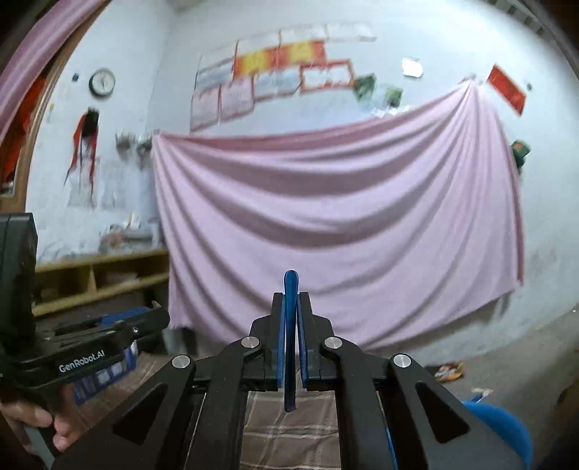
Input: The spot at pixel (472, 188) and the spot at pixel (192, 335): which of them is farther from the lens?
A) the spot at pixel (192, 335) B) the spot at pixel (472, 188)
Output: A
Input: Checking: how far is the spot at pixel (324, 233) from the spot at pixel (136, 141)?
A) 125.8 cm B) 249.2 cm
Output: A
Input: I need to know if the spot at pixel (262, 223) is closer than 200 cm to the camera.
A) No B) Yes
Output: B
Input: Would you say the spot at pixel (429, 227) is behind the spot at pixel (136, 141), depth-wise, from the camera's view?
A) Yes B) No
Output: B
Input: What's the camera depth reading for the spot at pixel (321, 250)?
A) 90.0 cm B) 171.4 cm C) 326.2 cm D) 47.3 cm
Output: A
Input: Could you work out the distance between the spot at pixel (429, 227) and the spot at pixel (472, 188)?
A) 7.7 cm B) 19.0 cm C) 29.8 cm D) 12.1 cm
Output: C
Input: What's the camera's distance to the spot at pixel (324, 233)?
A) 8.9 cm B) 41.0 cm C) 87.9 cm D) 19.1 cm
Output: C
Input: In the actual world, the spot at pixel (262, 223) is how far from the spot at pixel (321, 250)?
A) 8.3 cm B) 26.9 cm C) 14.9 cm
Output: B
